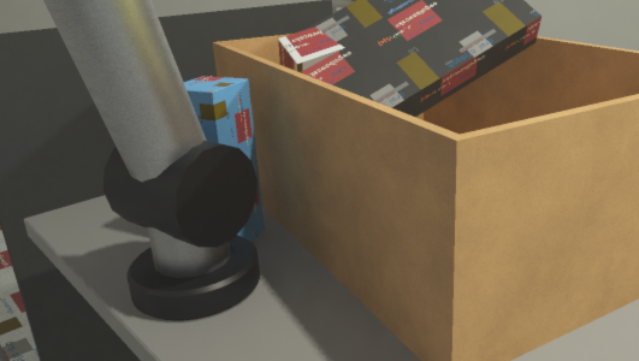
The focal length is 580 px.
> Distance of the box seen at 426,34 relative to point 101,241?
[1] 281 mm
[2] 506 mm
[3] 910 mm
2
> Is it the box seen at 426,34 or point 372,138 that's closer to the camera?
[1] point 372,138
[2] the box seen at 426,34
1
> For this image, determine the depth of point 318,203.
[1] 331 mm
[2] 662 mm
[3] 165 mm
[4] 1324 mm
2
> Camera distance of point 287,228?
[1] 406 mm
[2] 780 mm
2
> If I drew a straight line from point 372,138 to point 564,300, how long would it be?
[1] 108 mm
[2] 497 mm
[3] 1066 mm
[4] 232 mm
4
